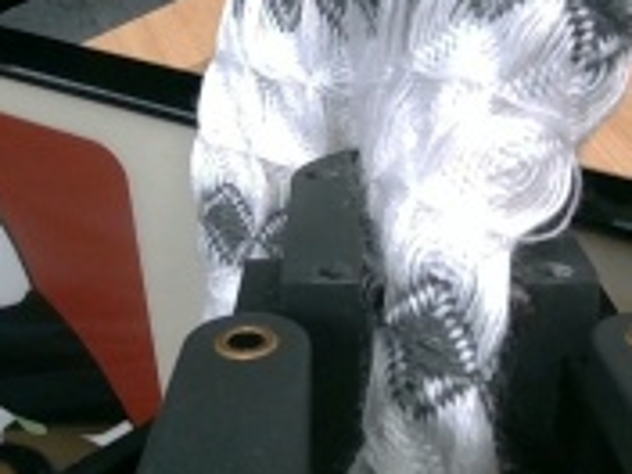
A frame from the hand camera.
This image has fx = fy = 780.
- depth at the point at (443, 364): 0.077 metres
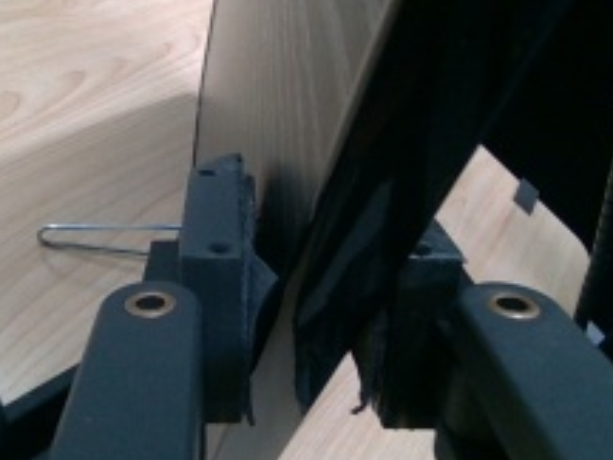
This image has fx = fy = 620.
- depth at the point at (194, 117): 0.394 metres
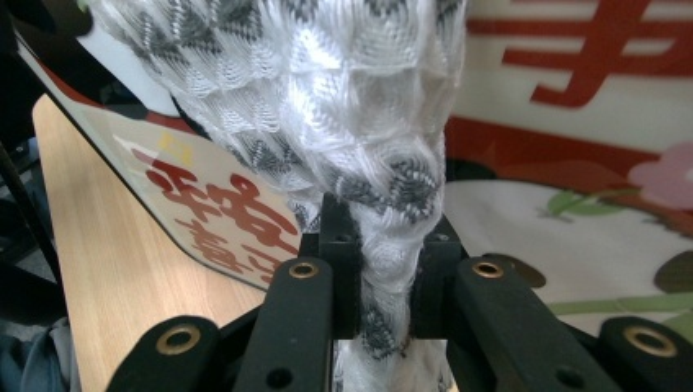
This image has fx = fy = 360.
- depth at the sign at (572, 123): 0.077 metres
